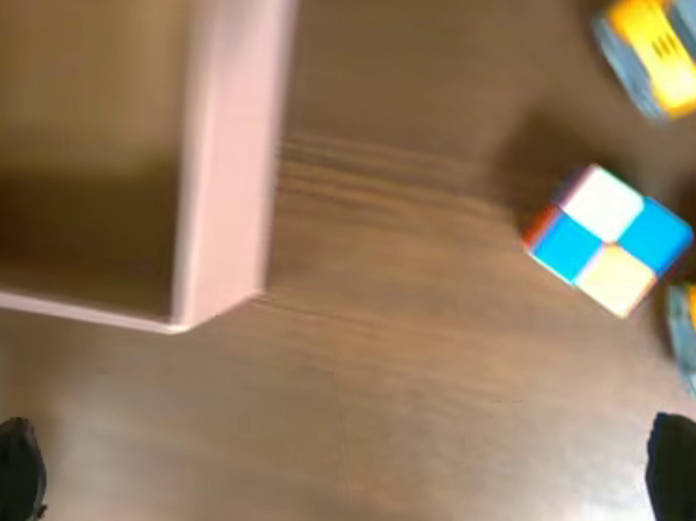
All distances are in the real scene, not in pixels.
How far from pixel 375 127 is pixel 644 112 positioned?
137mm

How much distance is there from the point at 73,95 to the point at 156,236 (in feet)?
0.332

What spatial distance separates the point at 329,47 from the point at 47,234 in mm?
213

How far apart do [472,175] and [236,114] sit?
0.129 m

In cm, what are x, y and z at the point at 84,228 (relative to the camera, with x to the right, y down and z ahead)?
(-16.5, -2.0, 37.0)

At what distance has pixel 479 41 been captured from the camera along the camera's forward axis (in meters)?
0.313

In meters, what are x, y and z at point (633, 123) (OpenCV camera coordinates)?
(0.145, -0.070, 0.306)

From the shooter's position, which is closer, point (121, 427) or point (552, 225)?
point (552, 225)

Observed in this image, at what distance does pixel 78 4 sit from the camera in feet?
1.145

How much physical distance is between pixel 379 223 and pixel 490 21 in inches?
4.80

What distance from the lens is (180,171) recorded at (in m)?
0.354

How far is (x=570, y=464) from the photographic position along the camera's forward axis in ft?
1.115

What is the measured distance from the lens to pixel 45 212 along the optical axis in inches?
14.71

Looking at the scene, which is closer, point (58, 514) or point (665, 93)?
point (665, 93)

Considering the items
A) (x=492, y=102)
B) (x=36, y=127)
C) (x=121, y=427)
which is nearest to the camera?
(x=492, y=102)

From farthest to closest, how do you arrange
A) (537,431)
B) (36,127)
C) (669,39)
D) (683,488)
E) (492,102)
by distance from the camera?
(36,127) → (537,431) → (492,102) → (669,39) → (683,488)

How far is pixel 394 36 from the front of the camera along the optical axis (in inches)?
12.62

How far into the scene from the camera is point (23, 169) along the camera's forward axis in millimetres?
372

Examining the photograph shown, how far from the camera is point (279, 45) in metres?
0.329

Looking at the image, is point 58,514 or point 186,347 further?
point 58,514

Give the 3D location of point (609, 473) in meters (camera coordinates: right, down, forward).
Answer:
(0.142, 0.116, 0.336)

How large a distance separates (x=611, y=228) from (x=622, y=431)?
0.418 feet

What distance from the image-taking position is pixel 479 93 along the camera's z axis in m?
0.317
